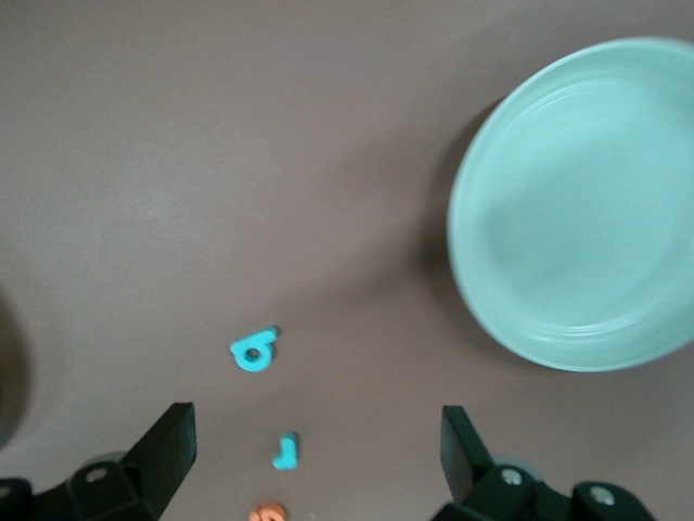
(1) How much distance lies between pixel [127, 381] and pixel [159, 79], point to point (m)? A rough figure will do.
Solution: 0.20
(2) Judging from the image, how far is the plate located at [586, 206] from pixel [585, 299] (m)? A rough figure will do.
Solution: 0.06
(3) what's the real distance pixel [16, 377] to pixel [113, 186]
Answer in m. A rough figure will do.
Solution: 0.16
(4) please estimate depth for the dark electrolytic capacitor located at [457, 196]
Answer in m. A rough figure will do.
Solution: No dark electrolytic capacitor in view.
